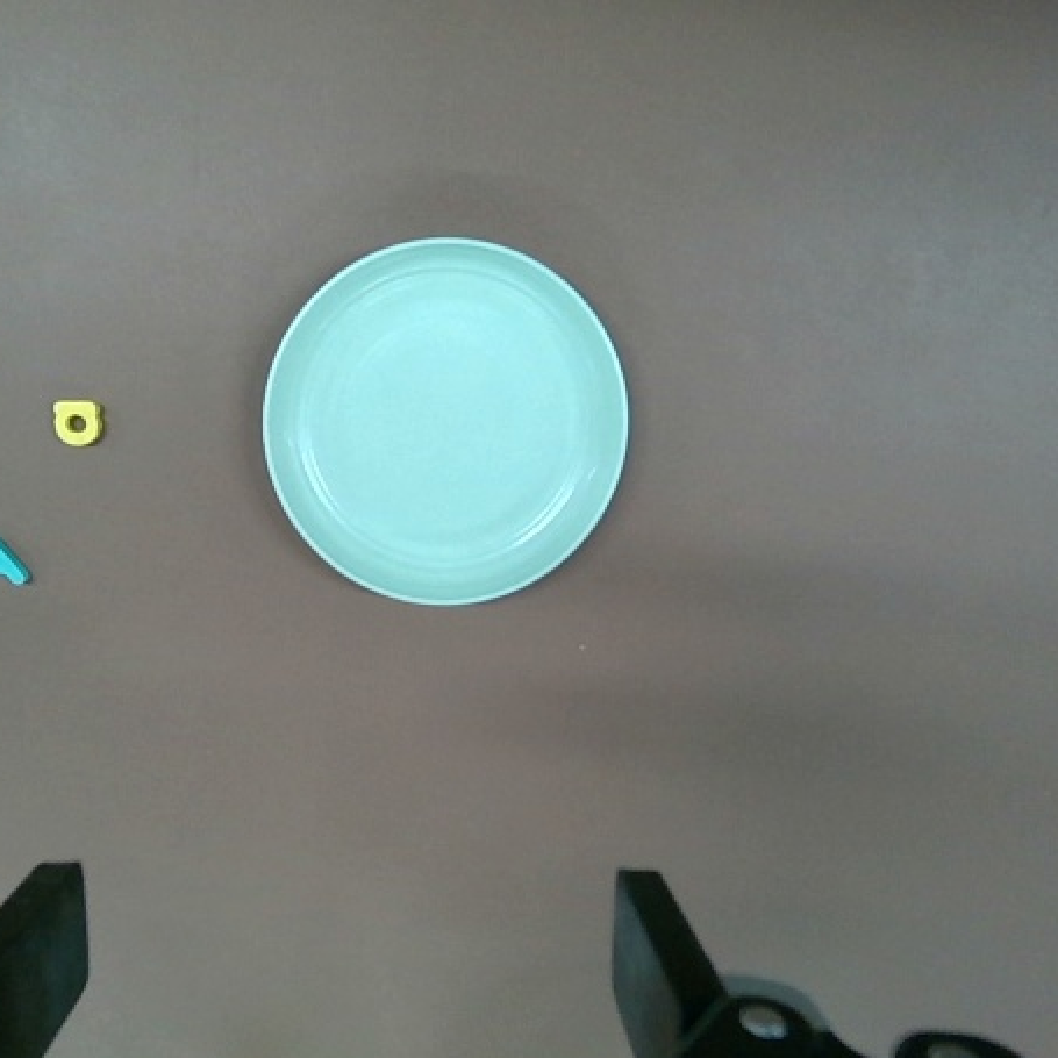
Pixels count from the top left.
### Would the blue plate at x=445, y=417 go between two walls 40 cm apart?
yep

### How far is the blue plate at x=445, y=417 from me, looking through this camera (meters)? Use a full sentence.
The blue plate at x=445, y=417 is at a depth of 0.506 m.

